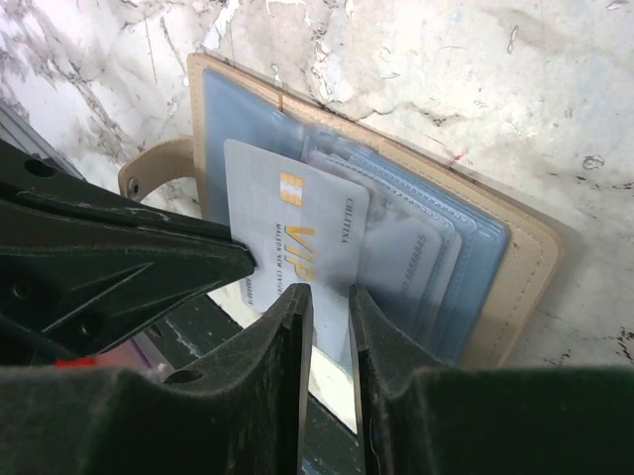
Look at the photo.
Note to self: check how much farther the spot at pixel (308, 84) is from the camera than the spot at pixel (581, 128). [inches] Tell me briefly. Looks like 2.2 inches.
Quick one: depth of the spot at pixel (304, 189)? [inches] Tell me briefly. Somewhere near 5.7 inches.
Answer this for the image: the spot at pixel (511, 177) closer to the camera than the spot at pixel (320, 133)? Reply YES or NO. YES.
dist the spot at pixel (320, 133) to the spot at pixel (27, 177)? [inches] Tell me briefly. Estimated: 4.1 inches.
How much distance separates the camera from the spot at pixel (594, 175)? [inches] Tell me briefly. About 3.5 inches from the camera.
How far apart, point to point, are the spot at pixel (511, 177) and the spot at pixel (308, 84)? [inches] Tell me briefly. Somewhere around 2.9 inches.
